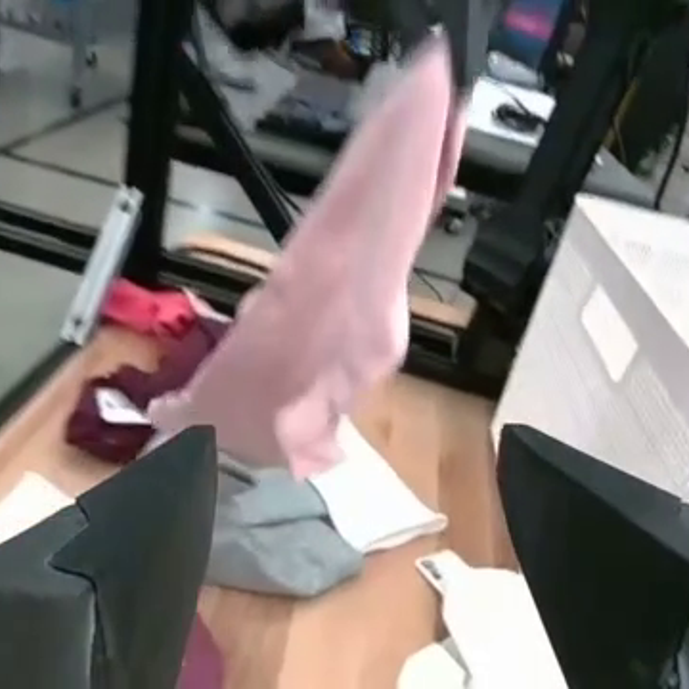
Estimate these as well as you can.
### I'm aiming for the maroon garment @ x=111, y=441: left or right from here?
left

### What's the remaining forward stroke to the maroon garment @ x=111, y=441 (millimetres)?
284 mm

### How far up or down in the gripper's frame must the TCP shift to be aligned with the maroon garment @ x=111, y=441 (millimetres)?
down 155 mm

